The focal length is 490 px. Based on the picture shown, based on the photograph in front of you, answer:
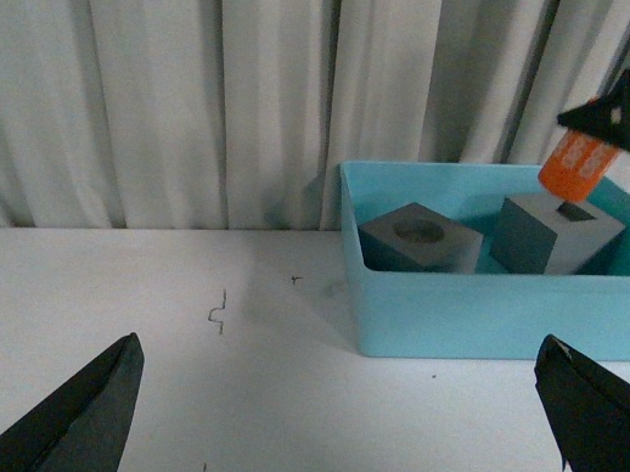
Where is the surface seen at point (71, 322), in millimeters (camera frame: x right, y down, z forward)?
(-248, 88, 477)

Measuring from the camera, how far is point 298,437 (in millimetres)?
382

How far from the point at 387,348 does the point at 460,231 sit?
139mm

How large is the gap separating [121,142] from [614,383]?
560 mm

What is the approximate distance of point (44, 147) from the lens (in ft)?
1.794

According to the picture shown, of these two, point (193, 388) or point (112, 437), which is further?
point (193, 388)

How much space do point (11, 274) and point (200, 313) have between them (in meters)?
0.236

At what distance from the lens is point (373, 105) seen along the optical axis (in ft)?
1.801

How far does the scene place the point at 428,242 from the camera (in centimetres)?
49.4

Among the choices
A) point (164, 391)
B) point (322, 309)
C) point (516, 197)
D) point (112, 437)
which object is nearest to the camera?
point (112, 437)

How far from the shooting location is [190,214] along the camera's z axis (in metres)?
0.627

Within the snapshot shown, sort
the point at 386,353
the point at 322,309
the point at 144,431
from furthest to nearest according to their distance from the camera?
the point at 322,309 → the point at 386,353 → the point at 144,431

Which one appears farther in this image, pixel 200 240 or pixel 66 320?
pixel 200 240

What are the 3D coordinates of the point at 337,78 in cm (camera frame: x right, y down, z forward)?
(2.4, -17.0, 52.8)

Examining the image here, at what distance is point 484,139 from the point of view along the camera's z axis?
599mm

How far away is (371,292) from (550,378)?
0.312 m

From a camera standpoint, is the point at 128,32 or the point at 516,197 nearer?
the point at 128,32

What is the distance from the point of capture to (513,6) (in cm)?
50.9

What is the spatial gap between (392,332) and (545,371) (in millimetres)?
345

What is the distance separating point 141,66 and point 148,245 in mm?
217

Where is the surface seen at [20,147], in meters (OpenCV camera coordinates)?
(-0.343, -0.103, 0.542)

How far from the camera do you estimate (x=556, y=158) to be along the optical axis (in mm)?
399

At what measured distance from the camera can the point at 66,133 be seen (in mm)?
539
